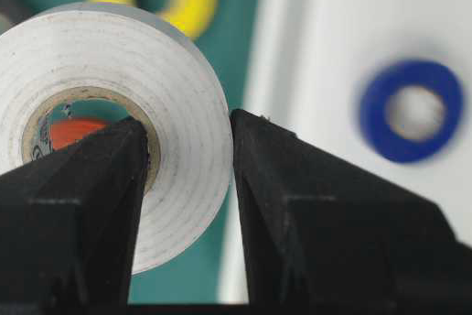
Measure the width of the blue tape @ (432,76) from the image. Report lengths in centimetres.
7.1 cm
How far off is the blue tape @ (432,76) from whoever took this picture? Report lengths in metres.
0.404 m
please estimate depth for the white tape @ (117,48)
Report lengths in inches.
5.3 in
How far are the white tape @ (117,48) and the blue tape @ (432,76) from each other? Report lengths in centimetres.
32.3 cm
